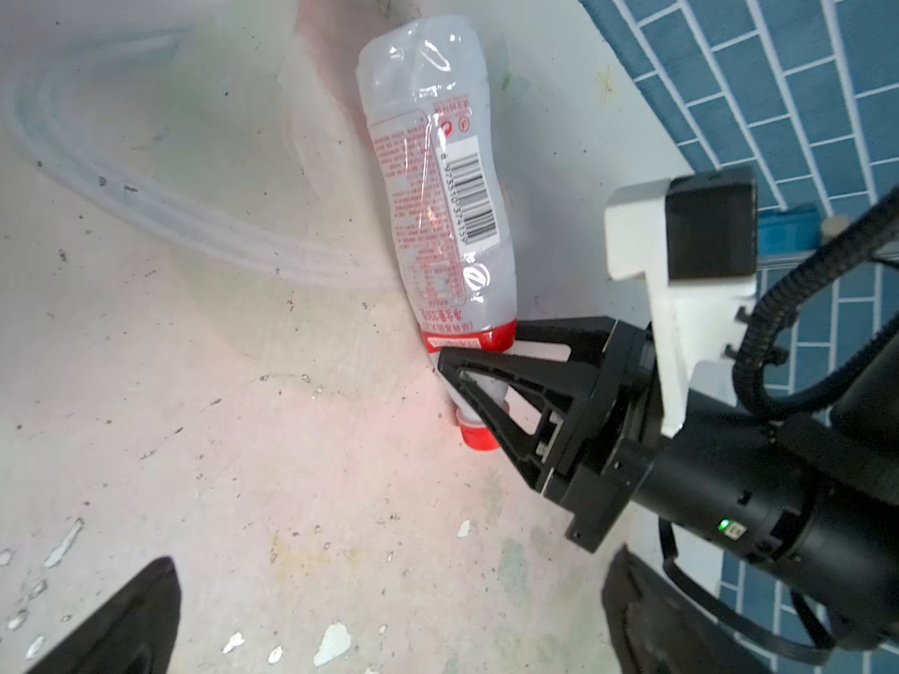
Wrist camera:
What is the two-direction offset between the gripper axis and the plastic bottle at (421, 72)? Tell me briefly.
You'd go 1.6 cm to the right and 9.4 cm up.
How far does the arm still need to advance before the fingertips are even with the plastic bottle? Tell me briefly.
About 14.8 cm.
